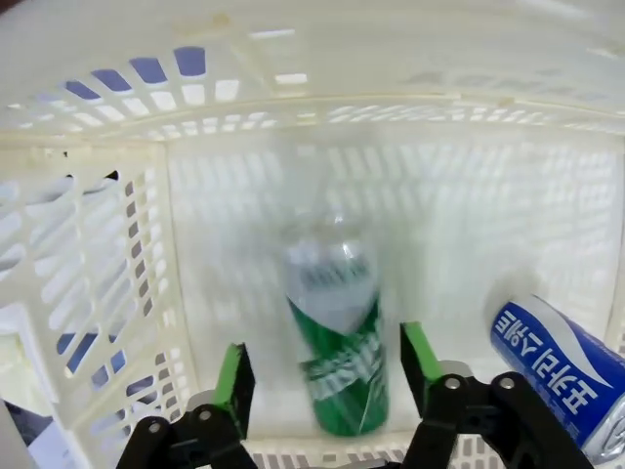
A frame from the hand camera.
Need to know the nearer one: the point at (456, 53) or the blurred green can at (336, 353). point at (456, 53)
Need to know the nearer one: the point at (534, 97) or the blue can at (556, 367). point at (534, 97)
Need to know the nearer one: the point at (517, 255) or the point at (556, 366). point at (556, 366)
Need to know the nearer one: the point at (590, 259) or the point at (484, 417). point at (484, 417)
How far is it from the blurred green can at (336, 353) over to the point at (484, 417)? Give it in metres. 0.107
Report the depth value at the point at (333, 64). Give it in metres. 0.087
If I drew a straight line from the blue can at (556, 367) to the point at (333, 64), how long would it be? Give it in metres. 0.179
